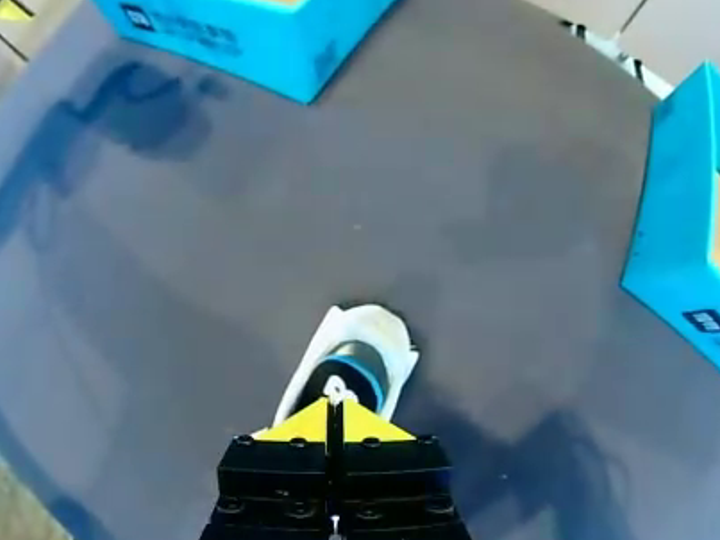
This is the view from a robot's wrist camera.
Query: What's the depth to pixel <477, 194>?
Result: 37.3 cm
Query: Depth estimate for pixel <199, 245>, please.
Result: 36.0 cm
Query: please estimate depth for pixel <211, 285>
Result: 35.4 cm
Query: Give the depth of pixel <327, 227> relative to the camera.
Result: 36.5 cm
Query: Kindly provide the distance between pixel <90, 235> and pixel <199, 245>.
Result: 15.4 cm
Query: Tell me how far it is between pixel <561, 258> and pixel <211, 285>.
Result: 36.6 cm
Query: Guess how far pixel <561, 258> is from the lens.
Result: 36.4 cm
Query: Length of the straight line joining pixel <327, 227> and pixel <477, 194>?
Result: 15.9 cm
